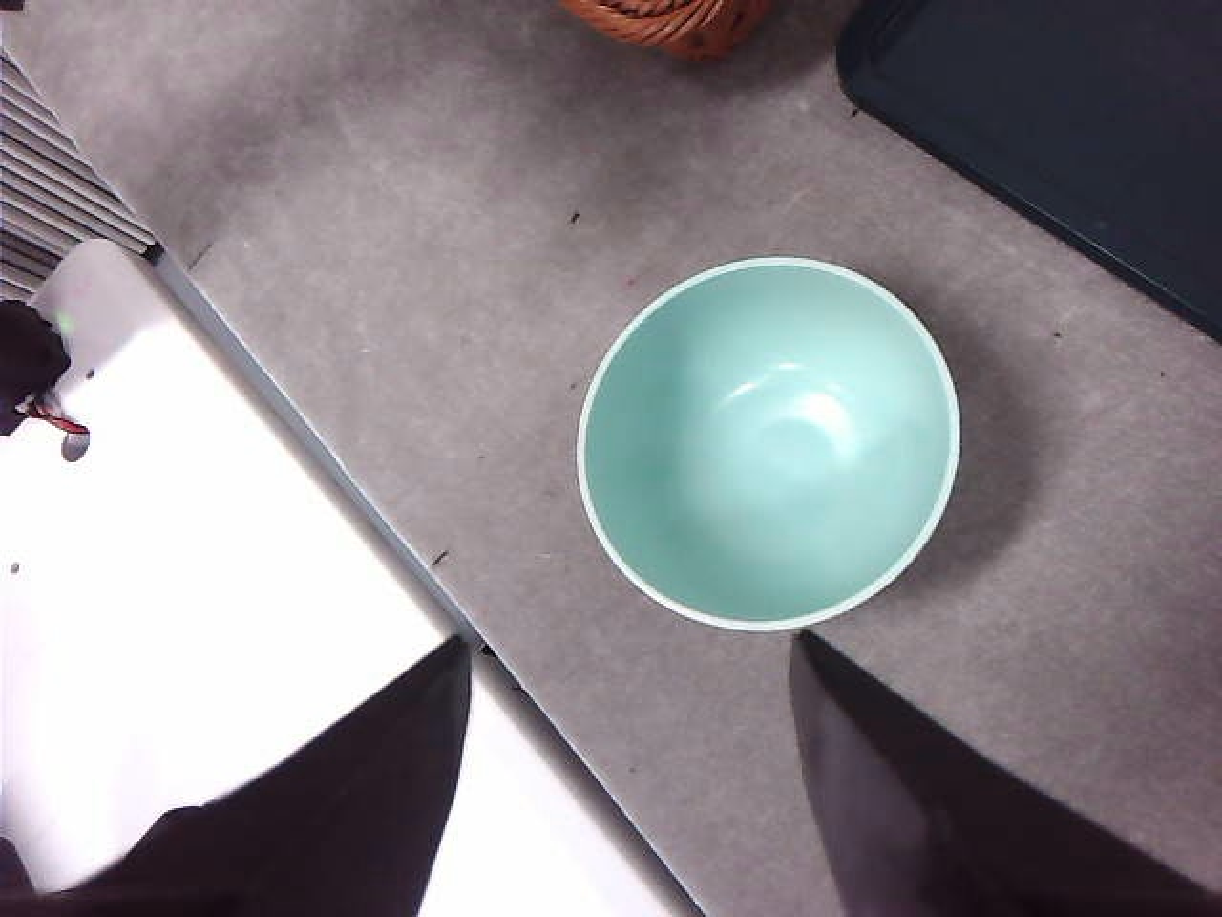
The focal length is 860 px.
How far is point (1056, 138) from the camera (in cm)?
31.2
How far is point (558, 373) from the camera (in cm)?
36.4
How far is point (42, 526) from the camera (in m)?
0.439
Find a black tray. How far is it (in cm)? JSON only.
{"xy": [1079, 106], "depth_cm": 31.2}
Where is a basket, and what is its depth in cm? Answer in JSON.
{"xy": [697, 29], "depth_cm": 31.5}
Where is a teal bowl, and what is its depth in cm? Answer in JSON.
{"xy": [770, 430], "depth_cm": 32.2}
